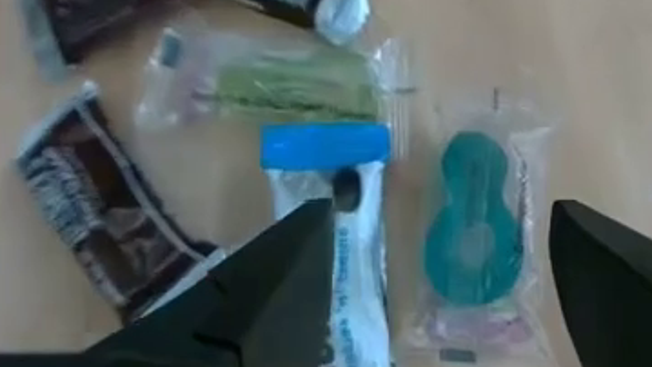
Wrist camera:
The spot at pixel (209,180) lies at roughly 16.7 cm from the camera.
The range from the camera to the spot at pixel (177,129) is 17.1 cm.
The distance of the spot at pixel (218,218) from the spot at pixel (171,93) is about 3.8 cm.
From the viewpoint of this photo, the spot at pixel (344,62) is 16.7 cm away.
